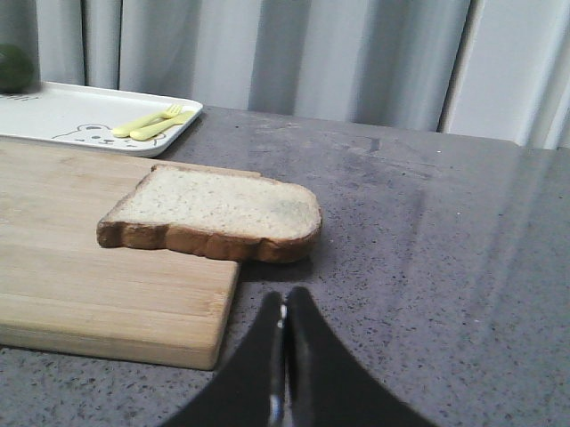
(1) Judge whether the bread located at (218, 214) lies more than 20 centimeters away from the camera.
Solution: yes
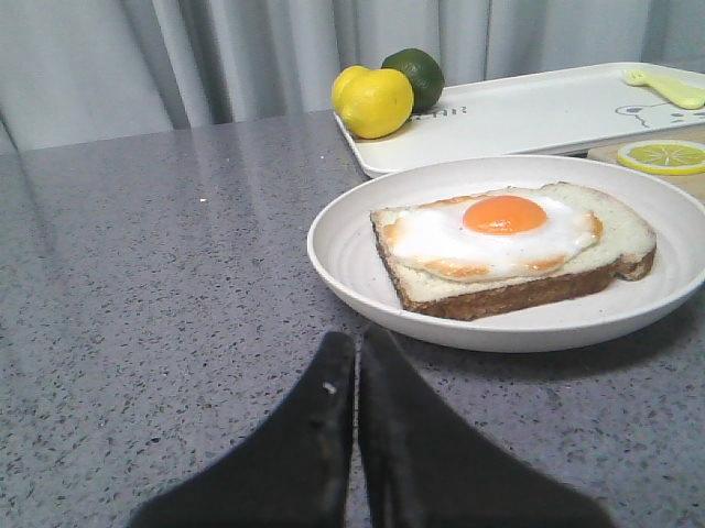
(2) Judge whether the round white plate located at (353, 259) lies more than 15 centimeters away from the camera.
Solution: yes
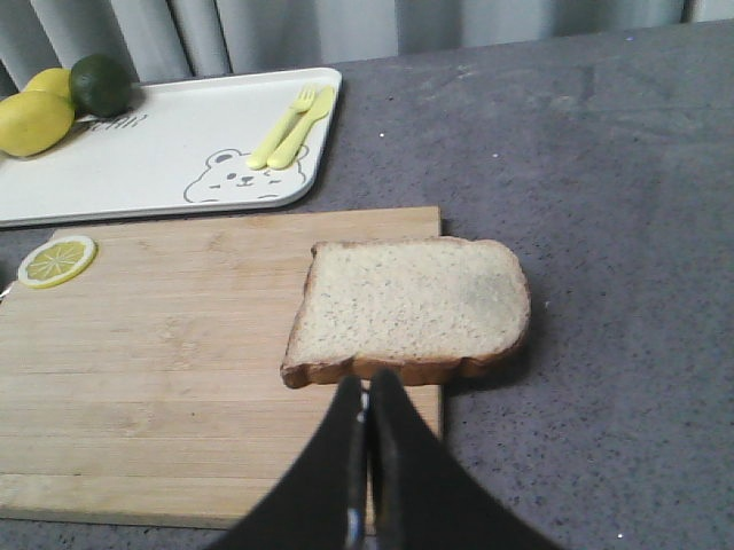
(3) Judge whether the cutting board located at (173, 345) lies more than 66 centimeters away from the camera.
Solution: no
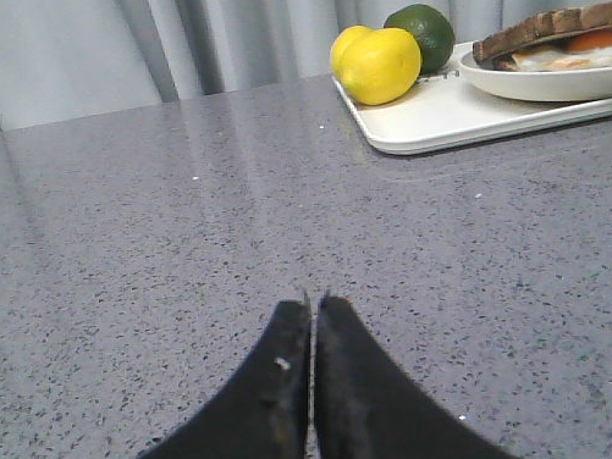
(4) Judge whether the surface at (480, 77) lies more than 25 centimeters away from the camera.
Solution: yes
